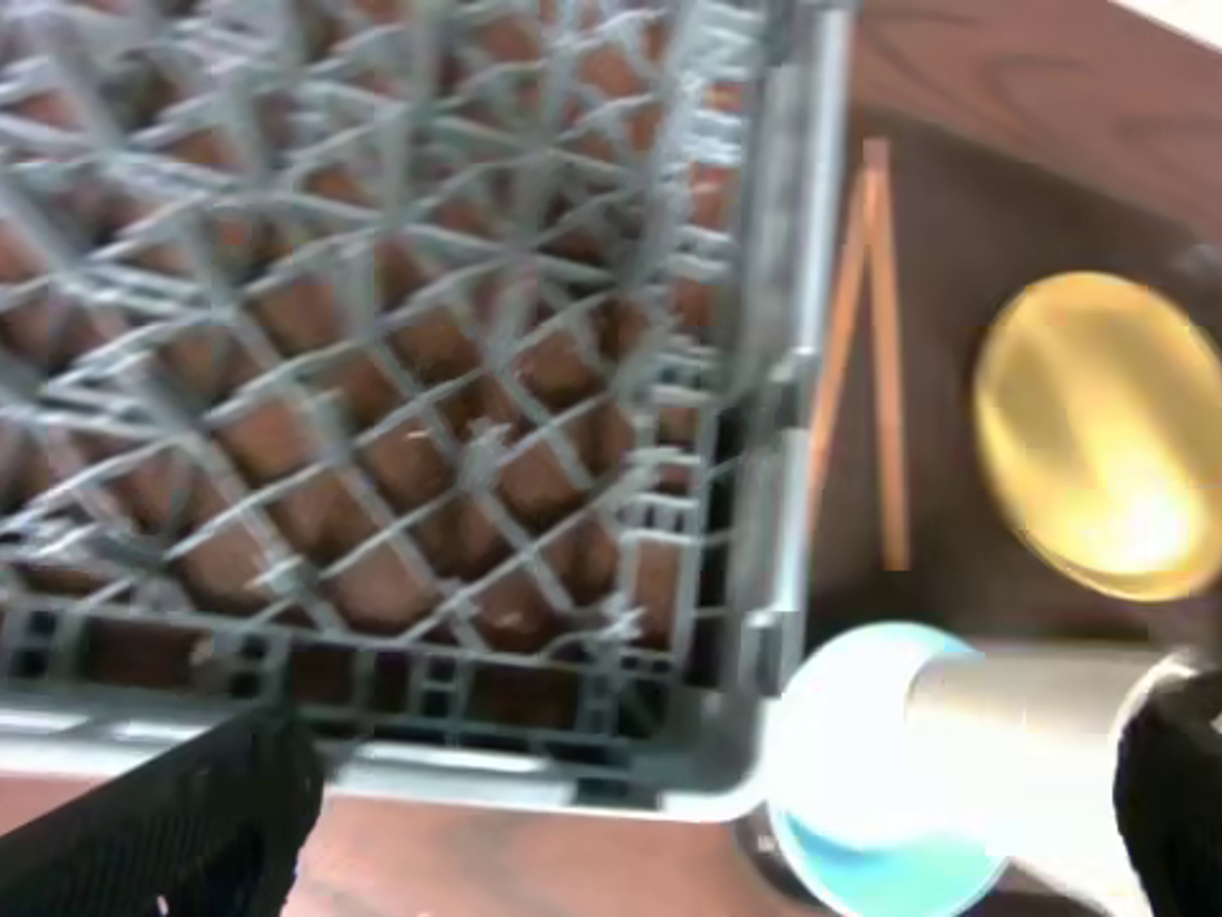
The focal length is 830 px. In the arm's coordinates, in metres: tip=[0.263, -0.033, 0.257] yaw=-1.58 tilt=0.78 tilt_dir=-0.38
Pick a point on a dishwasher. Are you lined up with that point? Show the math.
Dishwasher: pixel (344, 357)
Spot straight below the gripper: (484, 695)
Error right in the image ≈ -0.065 m
Error up in the image ≈ 0.134 m
Image right, in the arm's axes = (cos(yaw), sin(yaw)) = (cos(-1.58), sin(-1.58)) = (-0.009, -1.000)
Image up, in the arm's axes = (-sin(yaw), cos(yaw)) = (1.000, -0.009)
Move = error right × image right + error up × image up = -0.065 × (-0.009, -1.000) + 0.134 × (1.000, -0.009) = (0.135, 0.064) m
New position = tip + move = (0.263, -0.033) + (0.135, 0.064) = (0.398, 0.031) m
Length of the move = √(0.135² + 0.064²) = 0.149 m
Lined up (within 0.02 m)? 0.149 ≥ 0.02, so no
